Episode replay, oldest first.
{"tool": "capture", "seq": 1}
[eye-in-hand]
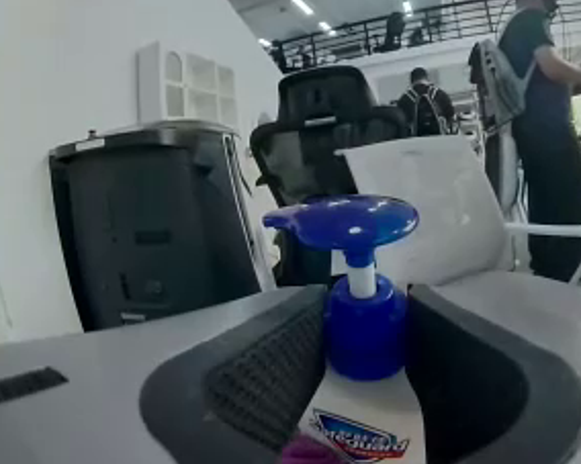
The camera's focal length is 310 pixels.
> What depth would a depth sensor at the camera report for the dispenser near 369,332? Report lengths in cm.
Approx. 10.4 centimetres.
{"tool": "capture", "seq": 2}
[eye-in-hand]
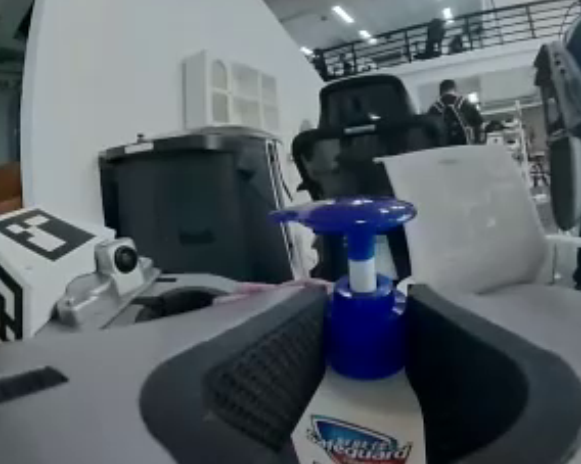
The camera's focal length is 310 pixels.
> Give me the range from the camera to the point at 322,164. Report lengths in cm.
Approx. 99.0 centimetres.
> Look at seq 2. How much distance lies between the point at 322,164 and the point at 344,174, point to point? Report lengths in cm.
Approx. 8.2 centimetres.
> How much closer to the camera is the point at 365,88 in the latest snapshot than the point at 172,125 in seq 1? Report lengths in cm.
13.2 centimetres.
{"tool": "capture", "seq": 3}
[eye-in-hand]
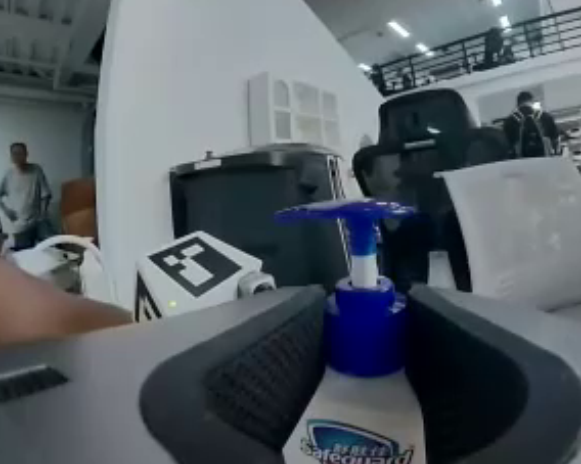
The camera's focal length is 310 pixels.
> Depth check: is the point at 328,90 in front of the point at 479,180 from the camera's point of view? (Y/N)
N.
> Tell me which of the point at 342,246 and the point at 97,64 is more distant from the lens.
The point at 97,64.
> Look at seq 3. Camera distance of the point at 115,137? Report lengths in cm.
Approx. 104.0 centimetres.
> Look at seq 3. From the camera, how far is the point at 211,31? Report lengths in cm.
Approx. 213.5 centimetres.
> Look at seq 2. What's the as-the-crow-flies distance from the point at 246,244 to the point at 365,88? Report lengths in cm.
Approx. 63.1 centimetres.
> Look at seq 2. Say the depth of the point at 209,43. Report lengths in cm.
Approx. 241.3 centimetres.
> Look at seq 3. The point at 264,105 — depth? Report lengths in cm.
Approx. 236.6 centimetres.
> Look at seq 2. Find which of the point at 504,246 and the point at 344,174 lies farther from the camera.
The point at 344,174.
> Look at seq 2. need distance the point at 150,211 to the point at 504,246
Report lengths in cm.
Approx. 110.6 centimetres.
